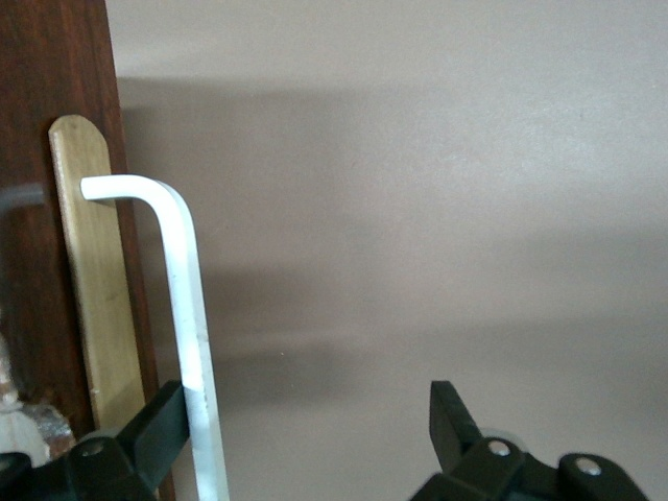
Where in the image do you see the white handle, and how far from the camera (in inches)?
188,313, 5.4 inches
